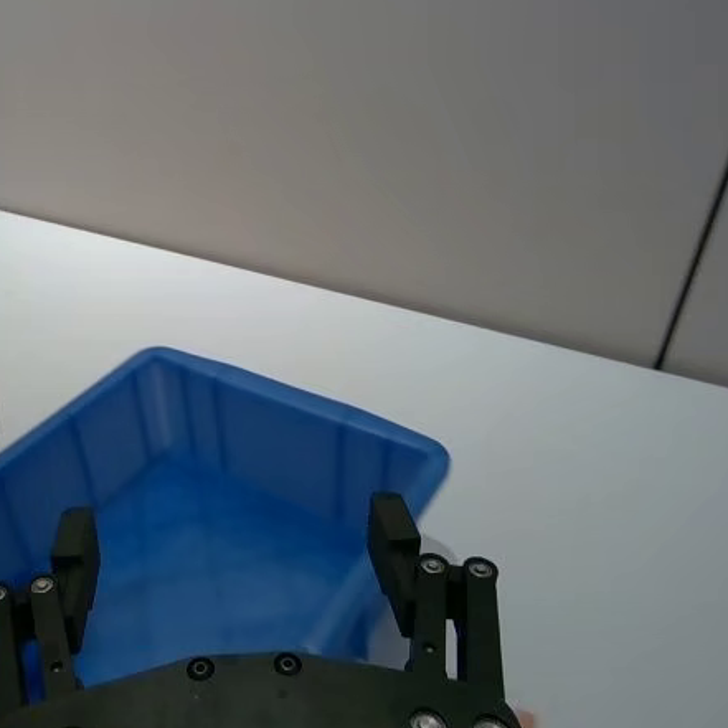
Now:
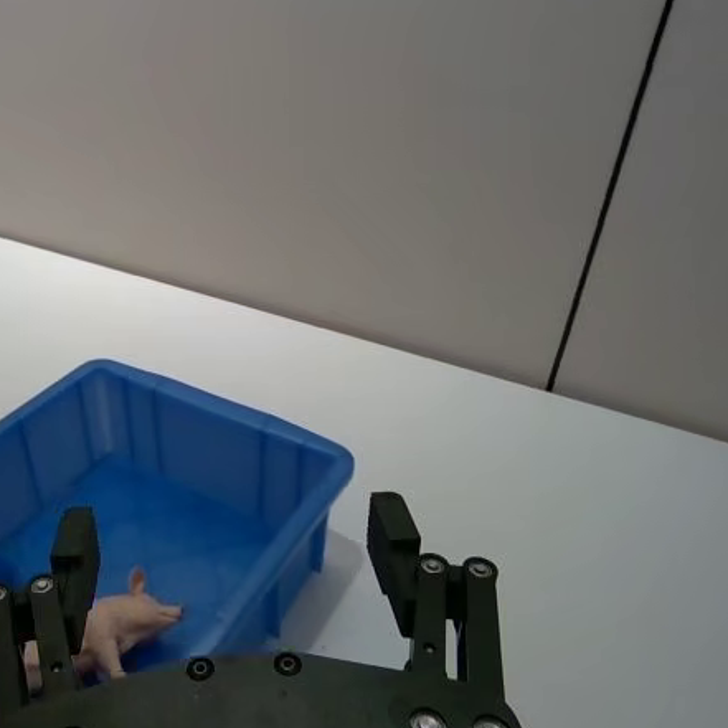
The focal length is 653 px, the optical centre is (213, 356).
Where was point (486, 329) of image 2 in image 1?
[581, 304]
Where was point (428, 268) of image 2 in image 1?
[513, 238]
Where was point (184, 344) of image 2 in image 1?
[242, 330]
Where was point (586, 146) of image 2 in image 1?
[711, 86]
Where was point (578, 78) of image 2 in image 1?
[704, 4]
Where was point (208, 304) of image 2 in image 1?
[267, 287]
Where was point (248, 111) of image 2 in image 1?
[307, 74]
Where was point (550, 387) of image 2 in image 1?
[658, 365]
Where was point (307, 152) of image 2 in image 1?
[374, 116]
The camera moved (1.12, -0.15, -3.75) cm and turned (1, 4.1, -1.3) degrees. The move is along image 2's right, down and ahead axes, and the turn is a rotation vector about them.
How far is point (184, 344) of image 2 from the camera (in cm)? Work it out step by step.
Same point in image 1: (242, 330)
Lens distortion: small
Without the rotation = (242, 330) rotated by (-1, -4.1, 1.3) degrees = (196, 342)
Disparity in x = 196 − 184 = 12 px
Pixels from centre = 196 − 213 = -17 px
Depth = (focal length × move right − pixels from centre × move ahead) / disparity = (653 × 1.12 − (-17) × (-3.75)) / 12 = (731.36 − 63.75) / 12 = 667.61 / 12 = 55.6 cm
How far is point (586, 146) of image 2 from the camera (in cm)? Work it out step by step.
Same point in image 1: (711, 86)
Lens distortion: small
Without the rotation = (711, 86) rotated by (-1, -4.1, 1.3) degrees = (643, 122)
Disparity in x = 643 − 586 = 57 px
Pixels from centre = 643 − 213 = 430 px
Depth = (focal length × move right − pixels from centre × move ahead) / disparity = (653 × 1.12 − 430 × (-3.75)) / 57 = (731.36 − (-1612.5)) / 57 = 2343.86 / 57 = 41.1 cm
